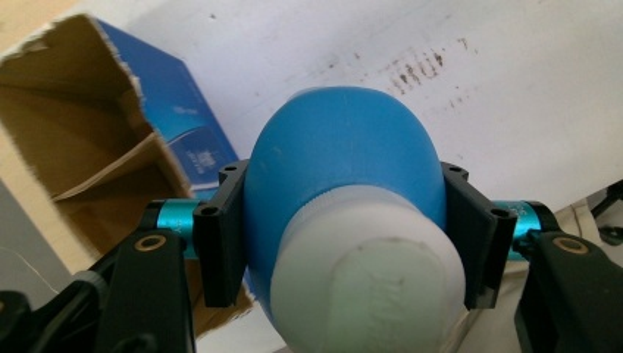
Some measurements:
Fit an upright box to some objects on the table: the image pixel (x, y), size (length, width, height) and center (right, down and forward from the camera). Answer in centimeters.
1. blue cardboard box: [174, 103]; [15.1, 1.1, 15.6]; [-11.7, -6.4, 31.3] cm

